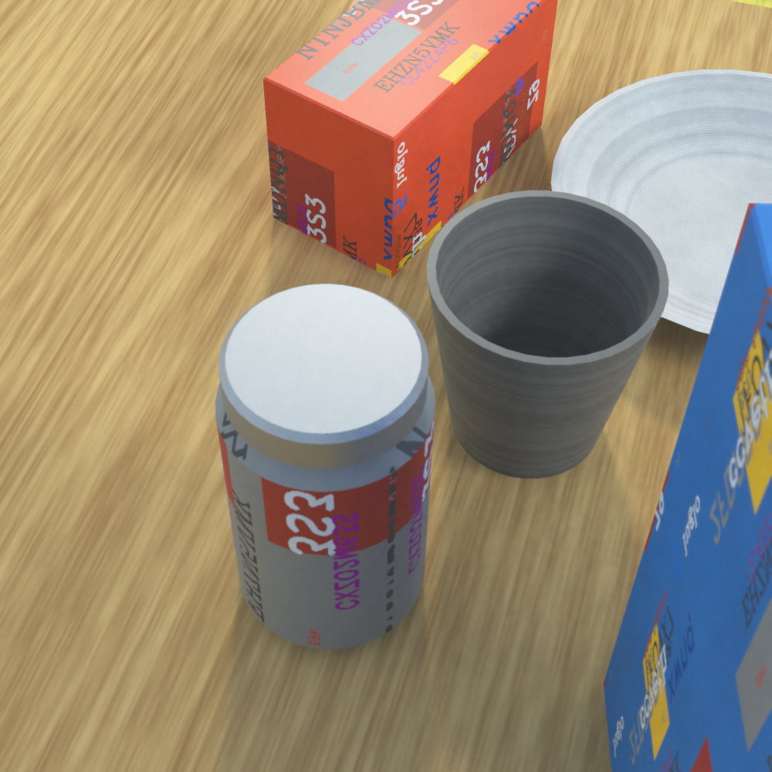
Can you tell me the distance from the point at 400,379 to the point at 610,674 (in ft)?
0.413

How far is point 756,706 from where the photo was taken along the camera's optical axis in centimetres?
24.9

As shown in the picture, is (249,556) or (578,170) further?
(578,170)

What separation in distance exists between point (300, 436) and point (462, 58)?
22.3 cm

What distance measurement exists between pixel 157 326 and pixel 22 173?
0.365ft

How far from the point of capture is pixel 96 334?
51.4cm

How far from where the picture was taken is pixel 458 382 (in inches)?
17.42

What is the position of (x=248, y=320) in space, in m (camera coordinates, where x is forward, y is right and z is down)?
(0.366, -0.038, -0.018)

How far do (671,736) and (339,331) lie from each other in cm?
13.6

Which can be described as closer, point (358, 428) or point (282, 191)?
point (358, 428)

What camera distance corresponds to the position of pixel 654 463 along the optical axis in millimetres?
478

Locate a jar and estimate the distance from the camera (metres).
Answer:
[327,462], 0.348 metres

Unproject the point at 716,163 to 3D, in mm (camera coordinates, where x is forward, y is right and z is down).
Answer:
(575, 144, -97)

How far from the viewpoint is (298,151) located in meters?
0.516

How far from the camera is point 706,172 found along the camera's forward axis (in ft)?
1.875

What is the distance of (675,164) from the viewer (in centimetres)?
57.4

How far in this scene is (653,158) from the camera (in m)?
0.572

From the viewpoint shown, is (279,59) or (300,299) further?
(279,59)
